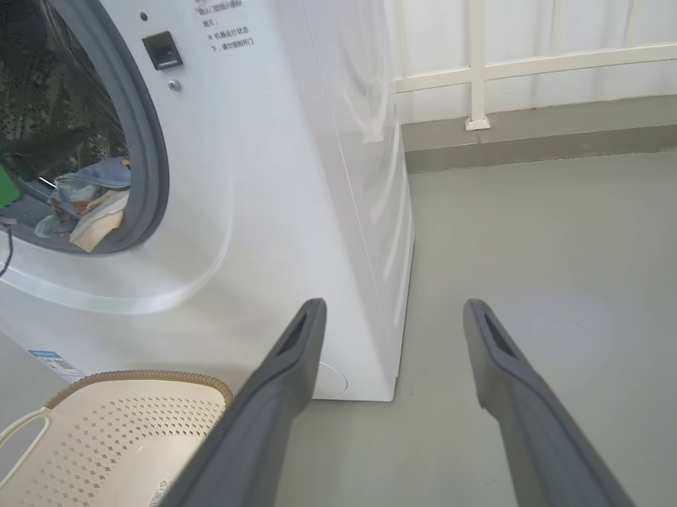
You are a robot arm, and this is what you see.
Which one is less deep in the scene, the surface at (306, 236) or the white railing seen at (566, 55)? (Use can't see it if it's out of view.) surface at (306, 236)
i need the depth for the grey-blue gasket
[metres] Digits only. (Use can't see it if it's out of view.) 0.282
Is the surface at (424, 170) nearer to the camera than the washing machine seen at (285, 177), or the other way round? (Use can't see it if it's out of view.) washing machine seen at (285, 177)
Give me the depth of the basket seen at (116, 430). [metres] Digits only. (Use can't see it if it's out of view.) 0.499
